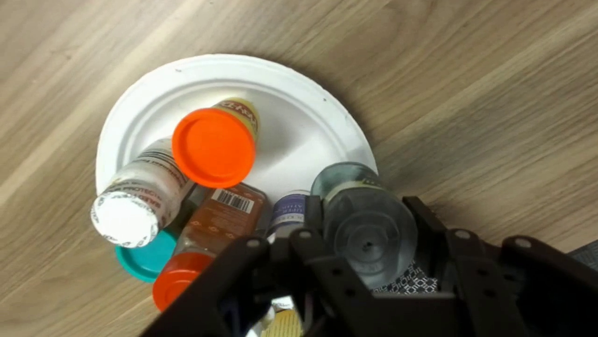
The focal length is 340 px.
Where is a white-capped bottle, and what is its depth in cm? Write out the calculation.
Pixel: (136, 206)
Edges: (119, 170), (169, 223)
Apparent span = sqrt((169 - 119)^2 + (223 - 170)^2) = 73 px
True span: about 4.4 cm
Depth = focal length * true span / apparent span = 340 * 4.4 / 73 = 20.5 cm
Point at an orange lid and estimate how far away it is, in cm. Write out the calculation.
Pixel: (185, 266)
Edges: (153, 298), (198, 252)
Apparent span = sqrt((198 - 153)^2 + (298 - 252)^2) = 64 px
True span: about 3.5 cm
Depth = focal length * true span / apparent span = 340 * 3.5 / 64 = 18.6 cm
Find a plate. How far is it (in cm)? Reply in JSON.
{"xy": [312, 137], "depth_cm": 25.7}
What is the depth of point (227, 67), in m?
0.219
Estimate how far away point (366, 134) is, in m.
0.255
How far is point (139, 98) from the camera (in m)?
0.234
